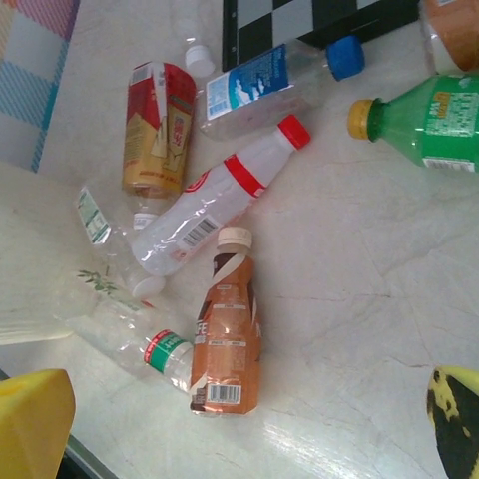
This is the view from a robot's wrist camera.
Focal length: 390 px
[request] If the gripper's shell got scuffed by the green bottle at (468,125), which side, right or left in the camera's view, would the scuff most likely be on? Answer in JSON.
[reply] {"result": "right"}
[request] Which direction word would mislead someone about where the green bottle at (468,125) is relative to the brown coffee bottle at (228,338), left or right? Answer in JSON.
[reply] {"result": "left"}
